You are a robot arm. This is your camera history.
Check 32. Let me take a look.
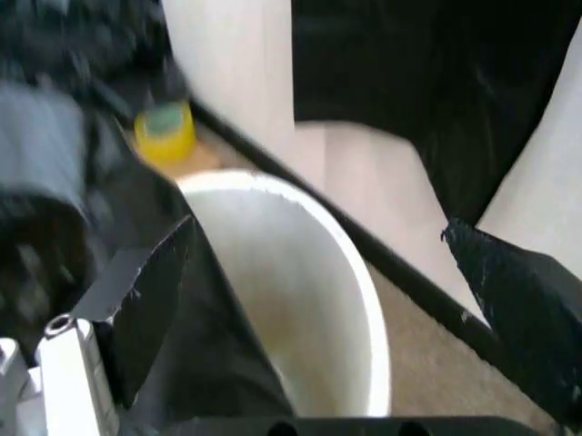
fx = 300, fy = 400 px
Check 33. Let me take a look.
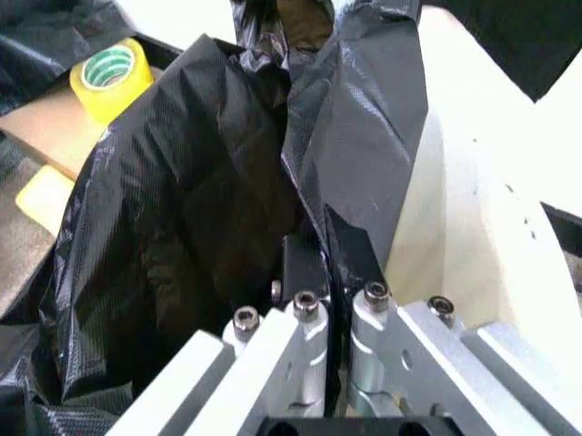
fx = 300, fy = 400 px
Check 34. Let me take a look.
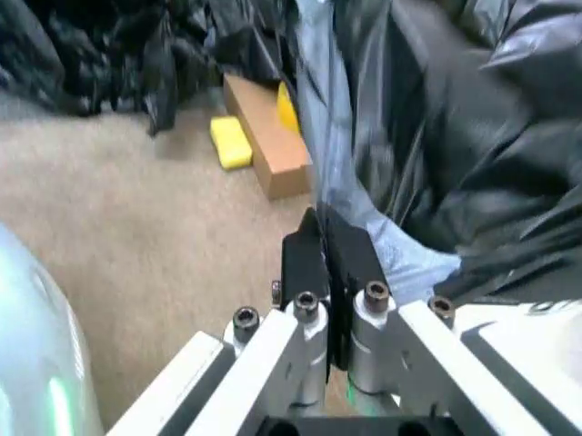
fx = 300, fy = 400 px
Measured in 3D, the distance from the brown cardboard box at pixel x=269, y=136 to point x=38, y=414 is 52.4 centimeters.
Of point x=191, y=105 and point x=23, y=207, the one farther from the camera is point x=191, y=105.
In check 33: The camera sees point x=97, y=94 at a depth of 47.3 centimeters.
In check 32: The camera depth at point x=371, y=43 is 35.6 centimeters.
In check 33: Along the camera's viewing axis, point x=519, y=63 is 28.2 centimeters out.
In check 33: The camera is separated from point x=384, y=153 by 14.3 centimeters.
